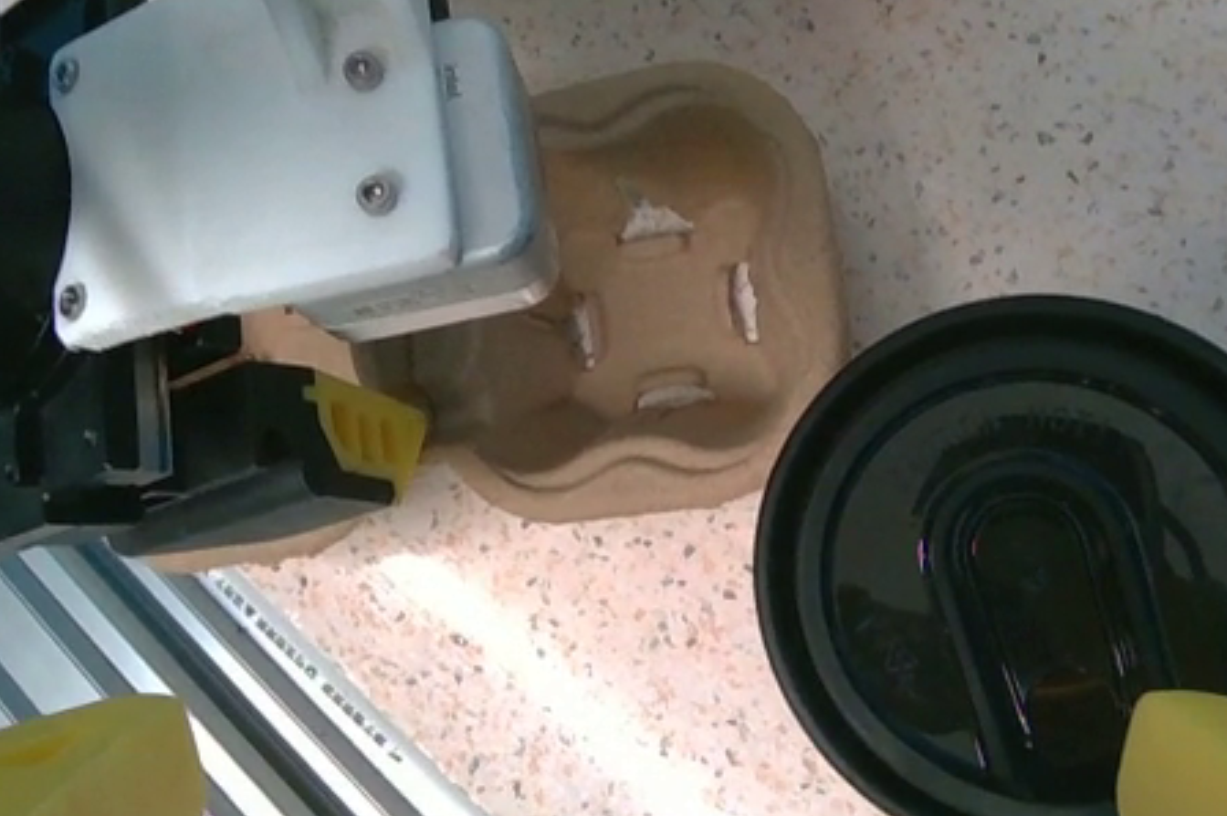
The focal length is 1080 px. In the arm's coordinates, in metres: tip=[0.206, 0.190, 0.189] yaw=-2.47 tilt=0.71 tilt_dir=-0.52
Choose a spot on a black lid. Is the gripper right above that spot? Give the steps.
Black lid: at (1042, 513)
Going straight down, the gripper lands at: (810, 661)
Gap right in the image ~ 0.035 m
Gap up in the image ~ 0.022 m
Image right, in the arm's axes = (cos(yaw), sin(yaw)) = (cos(-2.47), sin(-2.47)) = (-0.783, -0.622)
Image up, in the arm's axes = (-sin(yaw), cos(yaw)) = (0.622, -0.783)
Move = gap right * image right + gap up * image up = 0.035 * (-0.783, -0.622) + 0.022 * (0.622, -0.783) = (-0.014, -0.039) m
Goal = tip + move = (0.206, 0.190) + (-0.014, -0.039) = (0.192, 0.151) m
Length of the move = sqrt((-0.014)**2 + (-0.039)**2) = 0.041 m
Lined up (within 0.02 m)? 0.041 >= 0.02, so no
